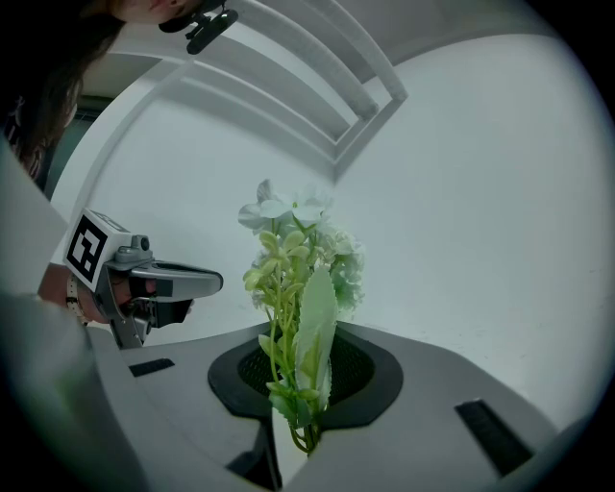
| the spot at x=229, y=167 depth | 0.424 meters. |
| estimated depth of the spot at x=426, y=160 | 0.427 meters. |
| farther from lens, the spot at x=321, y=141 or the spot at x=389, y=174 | The spot at x=321, y=141. |
